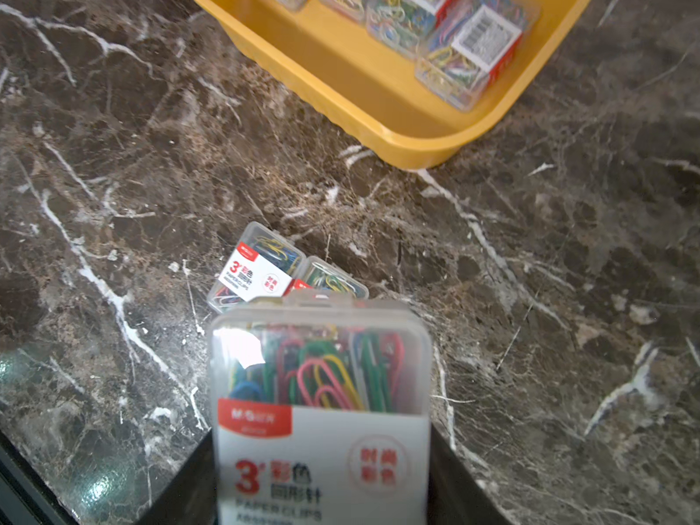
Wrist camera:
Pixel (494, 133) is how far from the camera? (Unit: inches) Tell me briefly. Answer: The z-distance from the camera to pixel (494, 133) is 9.0 inches.
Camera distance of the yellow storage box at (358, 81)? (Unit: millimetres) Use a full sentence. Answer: Relative to the camera, the yellow storage box at (358, 81) sits at a depth of 235 millimetres.
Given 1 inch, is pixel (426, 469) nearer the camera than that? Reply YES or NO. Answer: NO
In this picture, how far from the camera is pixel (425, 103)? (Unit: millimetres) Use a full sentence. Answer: In this image, the depth of pixel (425, 103) is roughly 230 millimetres.
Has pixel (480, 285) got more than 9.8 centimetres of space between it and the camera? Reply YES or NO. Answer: YES
